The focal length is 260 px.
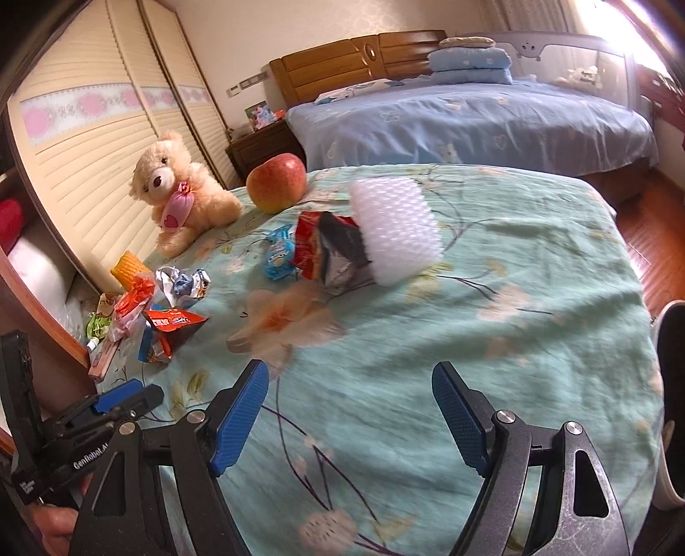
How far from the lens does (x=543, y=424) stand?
9.9 cm

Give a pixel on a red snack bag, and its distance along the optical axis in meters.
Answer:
(330, 248), 0.184 meters

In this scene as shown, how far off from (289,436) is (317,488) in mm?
38

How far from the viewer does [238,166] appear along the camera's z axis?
1862mm

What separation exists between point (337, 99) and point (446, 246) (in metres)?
1.93

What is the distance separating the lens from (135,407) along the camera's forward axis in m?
0.14

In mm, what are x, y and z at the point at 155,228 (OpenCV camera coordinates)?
(-674, -230, 722)

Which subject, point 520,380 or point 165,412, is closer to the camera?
point 520,380

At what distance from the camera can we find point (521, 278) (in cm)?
16.6

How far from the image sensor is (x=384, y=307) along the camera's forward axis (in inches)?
7.44

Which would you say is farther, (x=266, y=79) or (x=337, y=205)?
(x=266, y=79)

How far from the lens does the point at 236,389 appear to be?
9.0 centimetres

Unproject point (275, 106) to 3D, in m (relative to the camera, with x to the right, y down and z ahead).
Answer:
(-0.650, -1.679, 1.863)

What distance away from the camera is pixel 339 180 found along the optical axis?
14.78 inches

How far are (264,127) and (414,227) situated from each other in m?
2.17

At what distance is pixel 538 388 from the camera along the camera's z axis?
0.370 feet

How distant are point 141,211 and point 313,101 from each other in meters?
1.86

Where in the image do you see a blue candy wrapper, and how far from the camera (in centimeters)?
(278,252), 26.1 centimeters

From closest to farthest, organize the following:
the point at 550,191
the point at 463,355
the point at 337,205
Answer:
the point at 463,355, the point at 550,191, the point at 337,205
